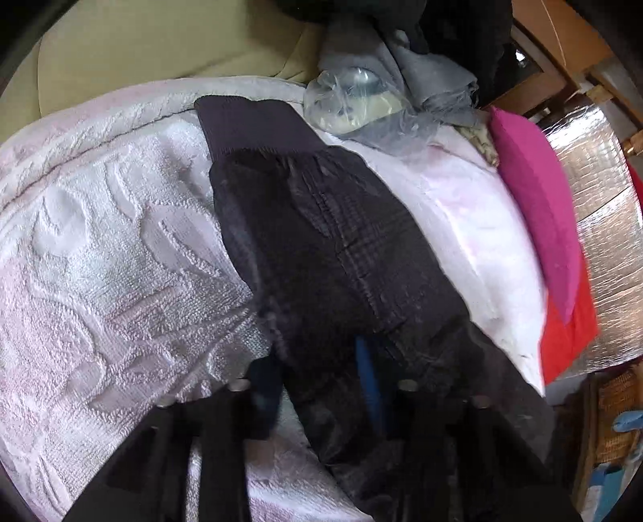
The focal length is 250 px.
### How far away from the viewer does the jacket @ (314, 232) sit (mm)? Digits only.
127

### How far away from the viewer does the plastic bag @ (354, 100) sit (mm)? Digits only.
208

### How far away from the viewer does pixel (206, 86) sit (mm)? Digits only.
149

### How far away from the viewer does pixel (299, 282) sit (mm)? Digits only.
109

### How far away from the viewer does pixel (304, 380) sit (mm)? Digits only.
100

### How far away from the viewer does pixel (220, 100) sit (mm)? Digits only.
145

